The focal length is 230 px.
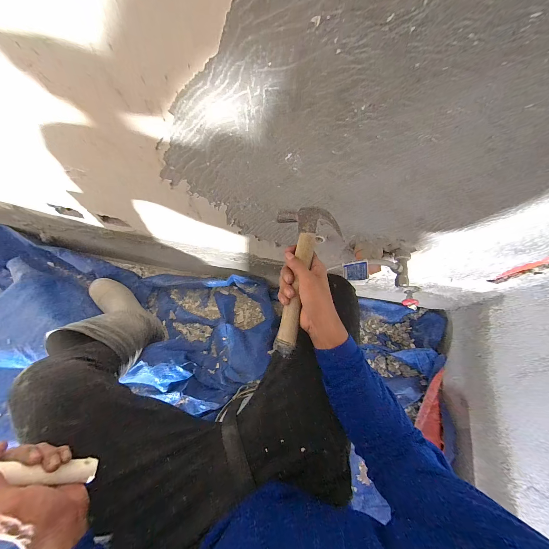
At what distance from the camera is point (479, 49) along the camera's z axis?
22.3 centimetres

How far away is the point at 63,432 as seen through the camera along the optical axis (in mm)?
354

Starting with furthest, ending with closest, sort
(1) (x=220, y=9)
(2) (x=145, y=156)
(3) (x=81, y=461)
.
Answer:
(2) (x=145, y=156)
(3) (x=81, y=461)
(1) (x=220, y=9)

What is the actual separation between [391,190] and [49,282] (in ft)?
3.427

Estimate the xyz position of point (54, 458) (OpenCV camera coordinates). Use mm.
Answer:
(-282, 235, 300)

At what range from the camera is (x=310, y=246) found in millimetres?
391

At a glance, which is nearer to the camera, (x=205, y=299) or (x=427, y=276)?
(x=427, y=276)

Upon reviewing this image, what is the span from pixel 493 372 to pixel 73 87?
1082mm

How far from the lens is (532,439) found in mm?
546

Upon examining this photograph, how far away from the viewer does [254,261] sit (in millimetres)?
772

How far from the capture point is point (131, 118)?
350 mm

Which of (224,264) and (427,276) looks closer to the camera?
(427,276)

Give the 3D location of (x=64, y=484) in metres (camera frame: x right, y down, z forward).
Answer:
(-0.266, 0.266, 0.296)

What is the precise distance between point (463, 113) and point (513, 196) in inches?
7.62

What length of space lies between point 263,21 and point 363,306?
843 mm

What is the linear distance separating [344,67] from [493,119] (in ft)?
0.616

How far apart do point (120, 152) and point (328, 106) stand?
1.179 ft

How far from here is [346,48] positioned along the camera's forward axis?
9.38 inches

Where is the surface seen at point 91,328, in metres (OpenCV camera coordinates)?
(-0.423, 0.124, 0.541)

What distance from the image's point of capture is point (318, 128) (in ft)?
1.054

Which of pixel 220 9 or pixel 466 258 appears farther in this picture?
pixel 466 258

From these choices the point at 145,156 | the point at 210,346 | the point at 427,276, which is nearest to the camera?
the point at 145,156

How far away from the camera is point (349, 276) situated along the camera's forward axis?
538mm
